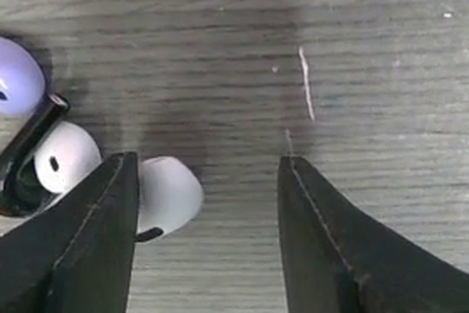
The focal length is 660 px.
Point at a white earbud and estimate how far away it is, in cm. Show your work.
Pixel: (170, 192)
Edges: (169, 232), (172, 157)
Apparent span = sqrt((172 - 169)^2 + (232 - 157)^2) = 75 px
True span: about 1.8 cm
Depth = focal length * true span / apparent span = 660 * 1.8 / 75 = 15.8 cm
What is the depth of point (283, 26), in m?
0.15
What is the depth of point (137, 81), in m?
0.15
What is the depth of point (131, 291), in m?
0.17
